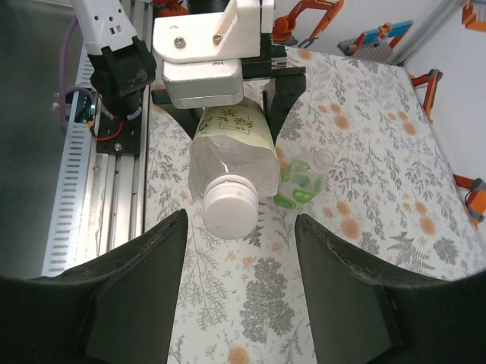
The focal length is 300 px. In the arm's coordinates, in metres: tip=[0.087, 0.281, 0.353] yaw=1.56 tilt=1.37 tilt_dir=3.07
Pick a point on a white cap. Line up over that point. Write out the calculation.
White cap: at (230, 210)
Going straight down, the gripper lands at: (236, 225)
Gap right in the picture ≈ -0.004 m
Gap up in the picture ≈ 0.006 m
Picture right, in the arm's axes = (cos(yaw), sin(yaw)) = (cos(1.56), sin(1.56)) = (0.011, 1.000)
Picture up, in the arm's axes = (-sin(yaw), cos(yaw)) = (-1.000, 0.011)
Move = gap right × picture right + gap up × picture up = -0.004 × (0.011, 1.000) + 0.006 × (-1.000, 0.011) = (-0.006, -0.004) m
Target = tip + move = (0.087, 0.281) + (-0.006, -0.004) = (0.081, 0.277) m
Distance to move = √((-0.006)² + (-0.004)²) = 0.007 m
Lined up before moving (within 0.02 m)? 0.007 < 0.02, so yes
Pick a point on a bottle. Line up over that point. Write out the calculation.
Bottle: at (304, 178)
Going straight down, the gripper lands at: (236, 225)
Gap right in the picture ≈ 0.162 m
Gap up in the picture ≈ 0.166 m
Picture right, in the arm's axes = (cos(yaw), sin(yaw)) = (cos(1.56), sin(1.56)) = (0.011, 1.000)
Picture up, in the arm's axes = (-sin(yaw), cos(yaw)) = (-1.000, 0.011)
Move = gap right × picture right + gap up × picture up = 0.162 × (0.011, 1.000) + 0.166 × (-1.000, 0.011) = (-0.164, 0.164) m
Target = tip + move = (0.087, 0.281) + (-0.164, 0.164) = (-0.077, 0.445) m
Distance to move = √((-0.164)² + 0.164²) = 0.232 m
Lined up before moving (within 0.02 m)? 0.232 ≥ 0.02, so no
